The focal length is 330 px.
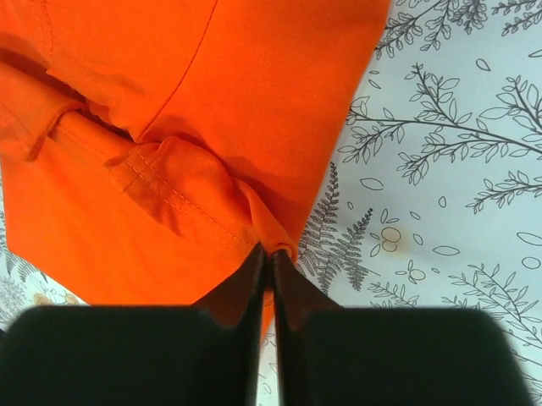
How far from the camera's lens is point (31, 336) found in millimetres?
32

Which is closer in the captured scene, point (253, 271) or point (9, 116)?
point (253, 271)

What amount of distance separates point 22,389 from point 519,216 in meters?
0.159

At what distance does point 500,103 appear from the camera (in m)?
0.119

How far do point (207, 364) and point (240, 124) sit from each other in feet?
0.415

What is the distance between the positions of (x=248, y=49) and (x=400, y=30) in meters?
0.058

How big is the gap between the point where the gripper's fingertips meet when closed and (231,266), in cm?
3.4

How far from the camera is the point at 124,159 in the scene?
0.167m

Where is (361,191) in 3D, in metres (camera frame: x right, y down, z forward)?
(0.042, -0.007, 0.154)

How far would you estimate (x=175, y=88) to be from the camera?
15.2 centimetres

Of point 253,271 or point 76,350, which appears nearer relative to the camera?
point 76,350

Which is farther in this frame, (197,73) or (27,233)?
(27,233)

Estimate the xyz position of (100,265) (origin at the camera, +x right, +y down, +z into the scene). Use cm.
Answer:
(-13.0, 4.4, 25.1)

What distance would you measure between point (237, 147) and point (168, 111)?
0.037m

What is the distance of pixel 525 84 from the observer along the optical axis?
0.374ft

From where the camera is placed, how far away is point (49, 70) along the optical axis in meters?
0.177

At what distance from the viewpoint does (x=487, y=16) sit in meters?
0.111

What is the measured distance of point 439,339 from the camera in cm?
3.2

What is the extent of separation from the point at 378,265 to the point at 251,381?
11.9cm

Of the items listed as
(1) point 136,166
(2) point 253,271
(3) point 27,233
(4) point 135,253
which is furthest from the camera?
(3) point 27,233

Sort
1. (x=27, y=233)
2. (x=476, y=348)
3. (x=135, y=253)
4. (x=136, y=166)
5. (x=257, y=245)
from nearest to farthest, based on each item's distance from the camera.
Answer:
1. (x=476, y=348)
2. (x=257, y=245)
3. (x=136, y=166)
4. (x=135, y=253)
5. (x=27, y=233)

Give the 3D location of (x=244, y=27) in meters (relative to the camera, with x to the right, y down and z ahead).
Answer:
(-0.011, -0.071, 0.131)

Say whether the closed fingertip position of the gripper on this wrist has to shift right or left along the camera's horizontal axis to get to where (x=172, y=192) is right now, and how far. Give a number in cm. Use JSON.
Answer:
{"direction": "left", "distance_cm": 4.7}

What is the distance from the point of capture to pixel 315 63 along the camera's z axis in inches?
5.16

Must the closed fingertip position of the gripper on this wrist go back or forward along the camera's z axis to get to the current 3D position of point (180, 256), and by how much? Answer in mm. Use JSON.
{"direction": "forward", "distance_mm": 49}

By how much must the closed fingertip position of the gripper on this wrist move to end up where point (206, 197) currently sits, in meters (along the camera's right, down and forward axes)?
(-0.030, -0.024, 0.010)

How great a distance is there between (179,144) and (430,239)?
12.6 cm
